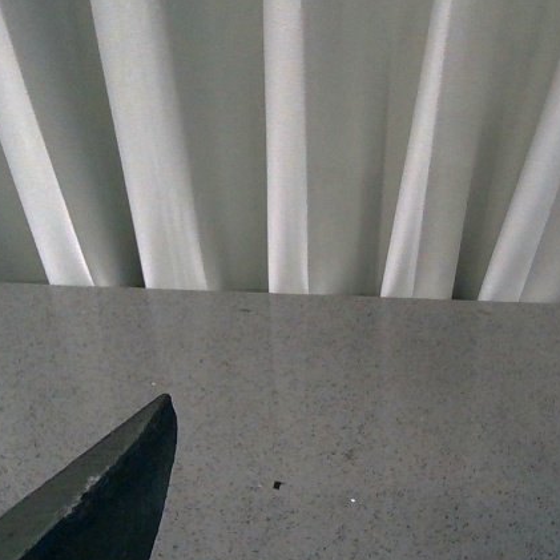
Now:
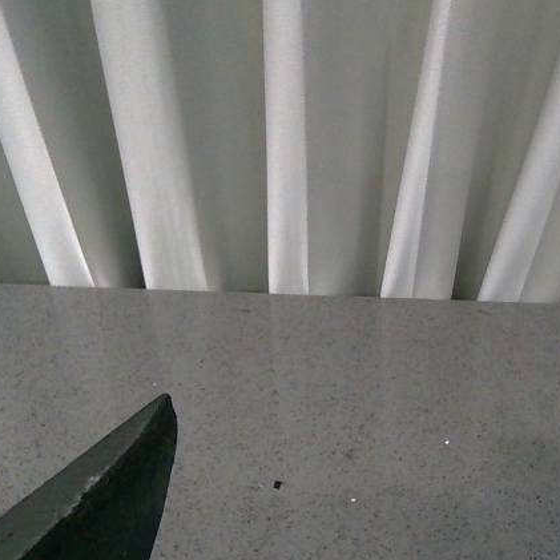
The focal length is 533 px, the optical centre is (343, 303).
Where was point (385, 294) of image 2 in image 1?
[385, 294]
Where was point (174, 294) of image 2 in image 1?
[174, 293]
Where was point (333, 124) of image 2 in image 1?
[333, 123]
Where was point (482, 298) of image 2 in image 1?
[482, 298]
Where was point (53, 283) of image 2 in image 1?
[53, 283]
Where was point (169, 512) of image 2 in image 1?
[168, 513]
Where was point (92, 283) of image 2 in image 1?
[91, 283]
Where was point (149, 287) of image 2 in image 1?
[149, 287]
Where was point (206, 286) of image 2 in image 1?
[206, 285]
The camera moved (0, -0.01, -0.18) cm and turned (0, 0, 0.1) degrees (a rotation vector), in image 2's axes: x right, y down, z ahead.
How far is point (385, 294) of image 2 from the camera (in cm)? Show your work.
Same point in image 1: (385, 294)
Lens distortion: small
Without the rotation = (385, 294) rotated by (0, 0, -0.1) degrees = (385, 294)
Parallax in x = 385 - 385 = 0 px, too small to triangulate
Depth ≈ 64.2 cm
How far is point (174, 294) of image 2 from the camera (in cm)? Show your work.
Same point in image 1: (174, 293)
Lens distortion: small
Without the rotation = (174, 293) rotated by (0, 0, -0.1) degrees = (174, 293)
Parallax in y = 293 - 294 = -1 px, too small to triangulate
Depth ≈ 63.4 cm
